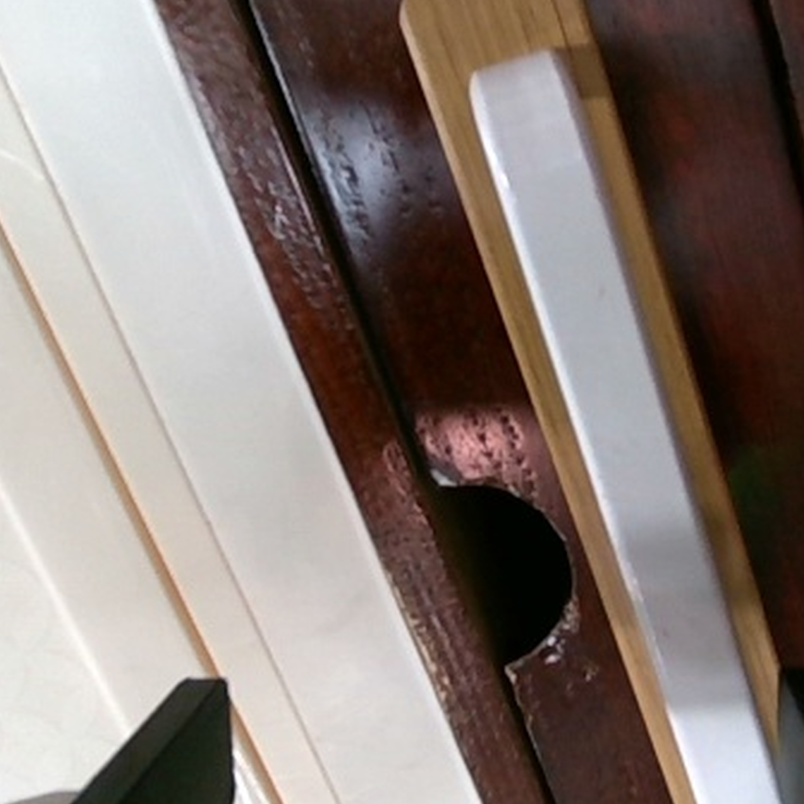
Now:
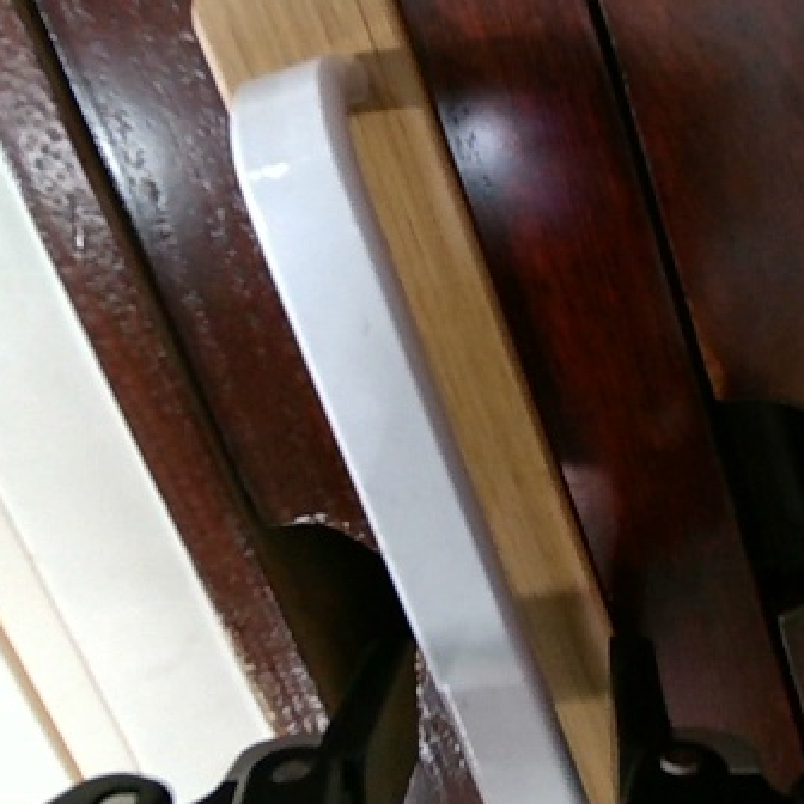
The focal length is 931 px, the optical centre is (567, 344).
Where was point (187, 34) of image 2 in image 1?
[391, 31]
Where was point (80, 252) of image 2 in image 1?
[278, 231]
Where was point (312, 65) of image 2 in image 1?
[543, 55]
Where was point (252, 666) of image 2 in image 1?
[416, 621]
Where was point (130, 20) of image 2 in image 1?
[336, 17]
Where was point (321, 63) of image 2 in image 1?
[547, 54]
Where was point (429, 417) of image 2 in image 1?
[650, 371]
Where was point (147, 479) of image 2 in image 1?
[325, 446]
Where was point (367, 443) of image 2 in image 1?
[592, 396]
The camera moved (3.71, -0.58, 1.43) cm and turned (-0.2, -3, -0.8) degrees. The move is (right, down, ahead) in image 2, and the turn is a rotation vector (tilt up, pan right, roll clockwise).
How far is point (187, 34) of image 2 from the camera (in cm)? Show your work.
In image 1: (391, 31)
Lens distortion: small
With the camera's turn undone = (391, 31) rotated by (0.2, 3, 0.8) degrees = (445, 28)
Parallax in x = 445 - 187 = 258 px
Pixels from centre = 445 - 567 = -122 px
Depth = (focal length * move right - pixels from centre * move ahead) / parallax = (931 * 3.71 - (-122) * 1.43) / 258 = (3454.01 - (-174.46)) / 258 = 3628.47 / 258 = 14.1 cm
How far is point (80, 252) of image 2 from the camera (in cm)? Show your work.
In image 1: (278, 231)
Lens distortion: small
With the camera's turn undone = (278, 231) rotated by (0.2, 3, 0.8) degrees = (332, 226)
Parallax in x = 332 - 80 = 252 px
Pixels from centre = 332 - 567 = -235 px
Depth = (focal length * move right - pixels from centre * move ahead) / parallax = (931 * 3.71 - (-235) * 1.43) / 252 = (3454.01 - (-336.05)) / 252 = 3790.06 / 252 = 15.0 cm
